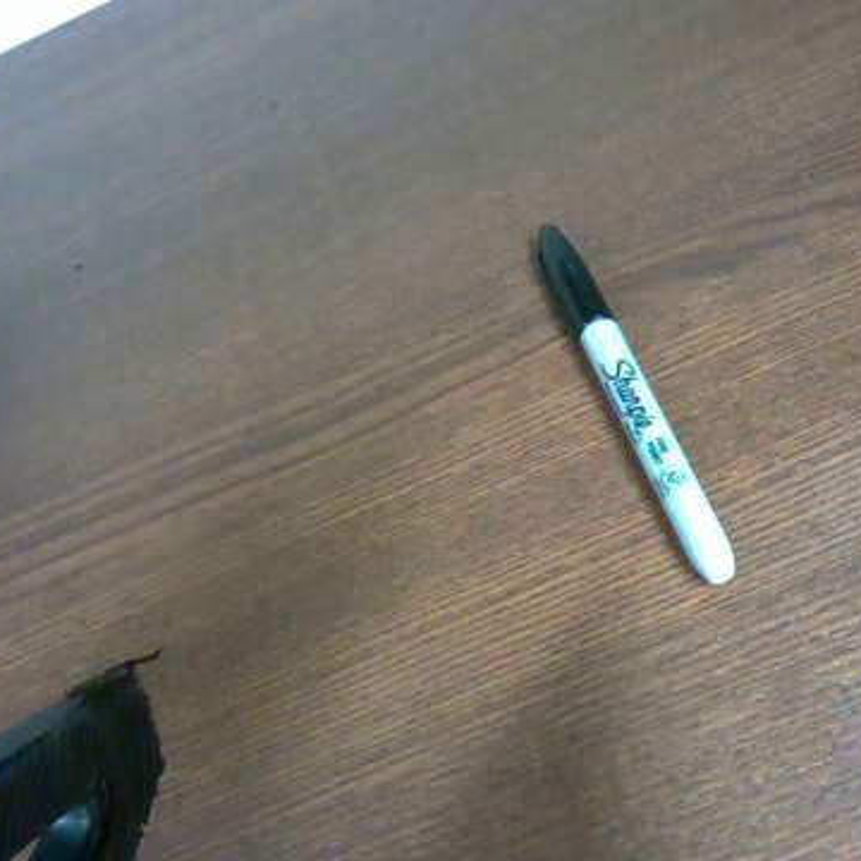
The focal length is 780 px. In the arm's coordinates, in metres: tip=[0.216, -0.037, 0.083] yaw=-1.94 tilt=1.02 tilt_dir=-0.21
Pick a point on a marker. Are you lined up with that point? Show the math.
Marker: at (570, 278)
Where the gripper would land, going straight down: (646, 807)
Error right in the image: about -0.012 m
Error up in the image: about 0.151 m
Image right, in the arm's axes = (cos(yaw), sin(yaw)) = (cos(-1.94), sin(-1.94)) = (-0.361, -0.933)
Image up, in the arm's axes = (-sin(yaw), cos(yaw)) = (0.933, -0.361)
Move = error right * image right + error up * image up = -0.012 * (-0.361, -0.933) + 0.151 * (0.933, -0.361) = (0.145, -0.043) m
Target = tip + move = (0.216, -0.037) + (0.145, -0.043) = (0.361, -0.080) m
Length of the move = sqrt(0.145^2 + (-0.043)^2) = 0.151 m
Lined up (within 0.02 m)? 0.151 >= 0.02, so no
